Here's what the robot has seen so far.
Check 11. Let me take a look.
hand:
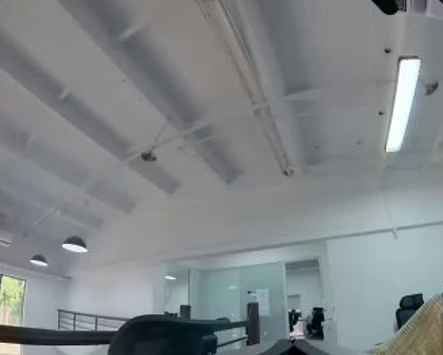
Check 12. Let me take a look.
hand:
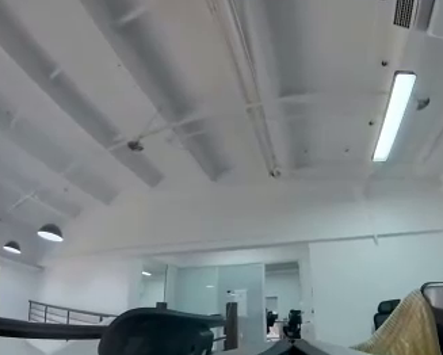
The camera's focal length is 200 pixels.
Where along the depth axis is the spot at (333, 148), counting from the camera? 3.03 m.
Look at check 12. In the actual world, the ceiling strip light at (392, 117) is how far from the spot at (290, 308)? 5.61 m.
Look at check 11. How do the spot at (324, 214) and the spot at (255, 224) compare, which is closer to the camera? The spot at (324, 214).
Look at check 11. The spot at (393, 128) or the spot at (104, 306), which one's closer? The spot at (393, 128).
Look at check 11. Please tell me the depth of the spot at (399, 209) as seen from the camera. 2.33 m.
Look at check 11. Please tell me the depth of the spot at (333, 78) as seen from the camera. 2.24 m.
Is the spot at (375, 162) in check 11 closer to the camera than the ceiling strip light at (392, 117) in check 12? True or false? False.
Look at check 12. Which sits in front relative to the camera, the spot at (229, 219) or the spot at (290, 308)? The spot at (229, 219).
